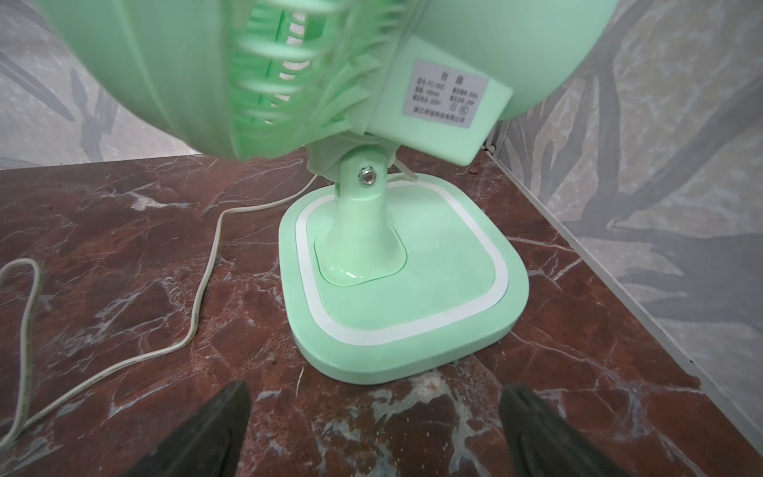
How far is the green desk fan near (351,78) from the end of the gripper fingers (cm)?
Looks like 10.9 cm.
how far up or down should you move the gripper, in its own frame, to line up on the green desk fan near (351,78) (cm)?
Move 9.4 cm up.
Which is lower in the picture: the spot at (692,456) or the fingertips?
In the picture, the spot at (692,456) appears lower than the fingertips.
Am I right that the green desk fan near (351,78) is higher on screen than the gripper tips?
Yes.
